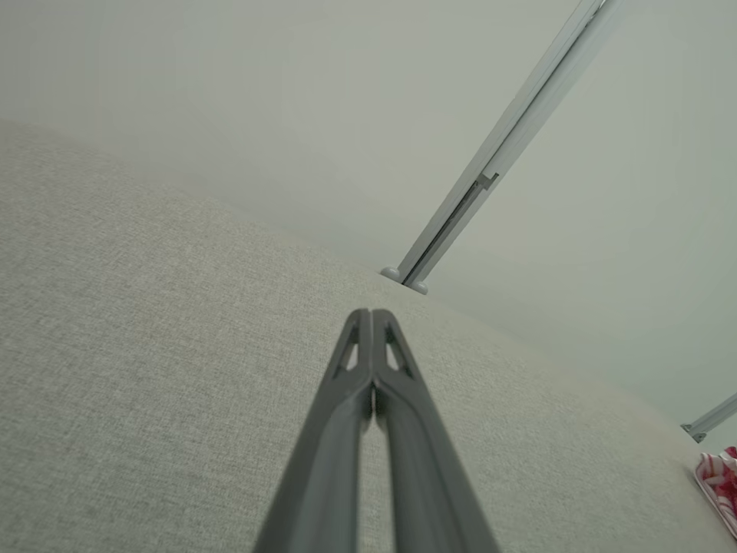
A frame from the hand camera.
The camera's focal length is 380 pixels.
- Any idea how far the wall post at pixel column 503, row 146 is from pixel column 619, row 70? No need to be exact. Tell me briefly.
- About 0.21m apart.
- Is pixel column 582, row 288 nearer to the point the photo was taken from than the wall post at pixel column 503, row 146?
- Nope.
- Where along the depth axis is pixel column 218, row 387, counting from the camera? No need to be exact. Tell me briefly.
- Somewhere near 0.21m.
- Is pixel column 212, row 114 farther from the camera than pixel column 124, row 248?
- Yep.
